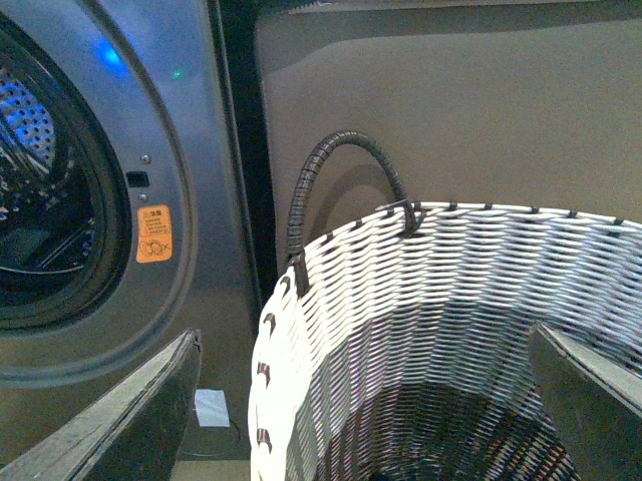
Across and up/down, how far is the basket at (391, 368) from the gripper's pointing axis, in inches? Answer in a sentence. It's 2.9 inches to the right and 11.7 inches down.
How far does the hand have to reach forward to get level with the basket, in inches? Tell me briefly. 10.4 inches along the approach axis.
